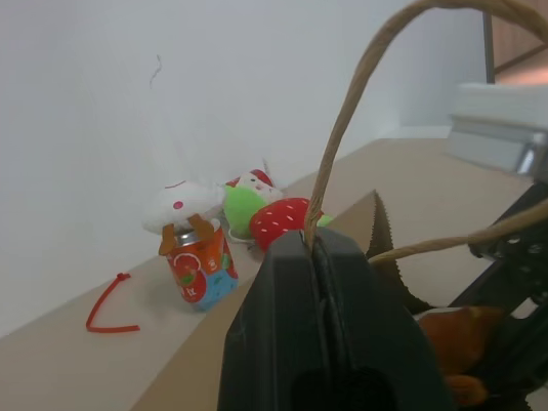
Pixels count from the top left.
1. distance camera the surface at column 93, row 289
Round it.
Approximately 0.54 meters.
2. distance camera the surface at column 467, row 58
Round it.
Approximately 1.03 meters.
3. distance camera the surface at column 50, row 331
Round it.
Approximately 0.47 meters.
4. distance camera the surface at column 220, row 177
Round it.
Approximately 0.65 meters.
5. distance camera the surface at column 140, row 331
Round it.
Approximately 0.42 meters.
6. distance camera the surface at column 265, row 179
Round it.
Approximately 0.62 meters.
